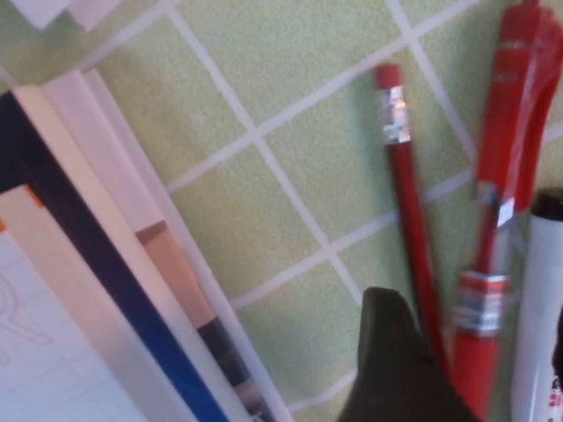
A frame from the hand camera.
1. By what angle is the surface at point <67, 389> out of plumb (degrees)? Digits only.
89
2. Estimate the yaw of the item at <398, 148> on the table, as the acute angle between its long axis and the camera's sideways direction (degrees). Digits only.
77
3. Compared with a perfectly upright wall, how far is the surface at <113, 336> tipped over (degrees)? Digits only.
18
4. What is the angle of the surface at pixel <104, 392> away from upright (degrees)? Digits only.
89
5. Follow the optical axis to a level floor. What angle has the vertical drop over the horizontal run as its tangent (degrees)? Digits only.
74
